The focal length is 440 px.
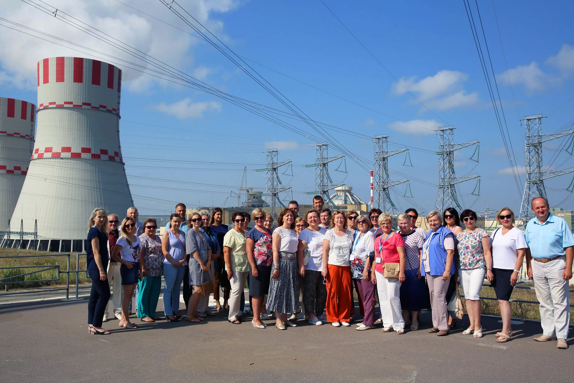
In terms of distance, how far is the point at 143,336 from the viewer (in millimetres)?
5751

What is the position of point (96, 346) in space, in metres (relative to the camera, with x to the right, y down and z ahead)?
(-2.27, 1.84, 5.25)

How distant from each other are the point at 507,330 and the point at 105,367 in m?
4.61

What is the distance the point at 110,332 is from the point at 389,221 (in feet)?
13.4

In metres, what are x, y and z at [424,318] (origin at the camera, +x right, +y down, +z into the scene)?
(2.17, 2.00, 6.91)

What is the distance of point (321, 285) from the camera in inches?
263

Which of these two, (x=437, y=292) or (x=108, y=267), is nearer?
(x=437, y=292)

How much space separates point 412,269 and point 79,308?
5719 mm

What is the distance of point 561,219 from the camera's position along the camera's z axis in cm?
530

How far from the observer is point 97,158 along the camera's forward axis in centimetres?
2498

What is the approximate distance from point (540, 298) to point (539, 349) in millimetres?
682

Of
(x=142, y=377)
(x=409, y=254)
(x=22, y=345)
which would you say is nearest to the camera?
(x=142, y=377)

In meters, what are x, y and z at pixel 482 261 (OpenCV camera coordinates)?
(2.54, 0.90, 5.68)

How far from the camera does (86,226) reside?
88.9ft

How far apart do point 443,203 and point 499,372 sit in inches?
2030

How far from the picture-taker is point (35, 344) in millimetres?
5258

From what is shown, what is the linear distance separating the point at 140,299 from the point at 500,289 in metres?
5.15

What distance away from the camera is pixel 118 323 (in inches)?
259

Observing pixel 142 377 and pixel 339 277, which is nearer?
pixel 142 377

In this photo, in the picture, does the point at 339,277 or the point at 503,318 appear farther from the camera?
the point at 339,277

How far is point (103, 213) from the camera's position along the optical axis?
5.95 metres

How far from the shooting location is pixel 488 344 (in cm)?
523

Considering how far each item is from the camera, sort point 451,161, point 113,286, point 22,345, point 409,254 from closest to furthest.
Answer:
point 22,345 → point 409,254 → point 113,286 → point 451,161
